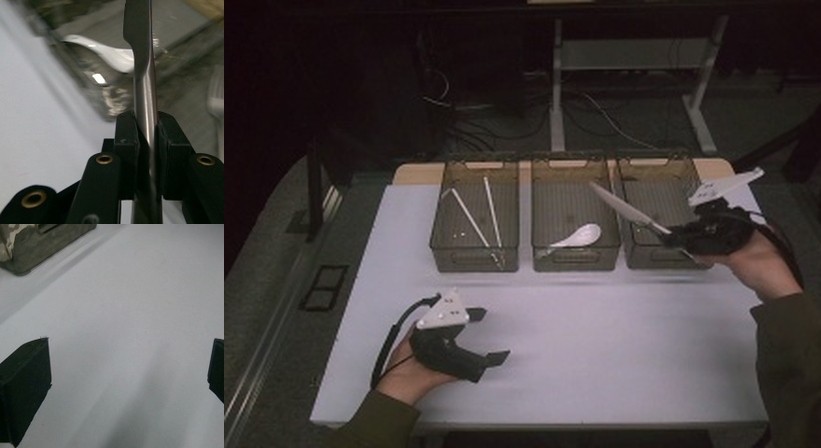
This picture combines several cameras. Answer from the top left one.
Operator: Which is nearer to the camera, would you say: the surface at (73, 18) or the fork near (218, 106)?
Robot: The fork near (218, 106)
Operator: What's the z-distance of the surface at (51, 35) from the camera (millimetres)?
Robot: About 299mm
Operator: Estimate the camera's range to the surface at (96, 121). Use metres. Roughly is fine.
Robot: About 0.24m
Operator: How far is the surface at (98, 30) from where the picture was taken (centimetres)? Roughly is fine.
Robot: About 31cm
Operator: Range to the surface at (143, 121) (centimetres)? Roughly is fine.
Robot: About 9cm
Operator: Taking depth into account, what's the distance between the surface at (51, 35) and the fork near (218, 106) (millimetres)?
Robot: About 248mm
